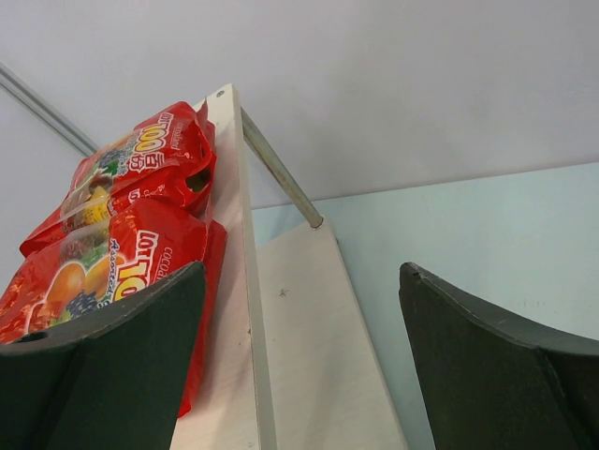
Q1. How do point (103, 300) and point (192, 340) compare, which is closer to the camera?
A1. Point (192, 340)

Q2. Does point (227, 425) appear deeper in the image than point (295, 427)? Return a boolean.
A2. False

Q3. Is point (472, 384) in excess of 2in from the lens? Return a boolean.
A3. True

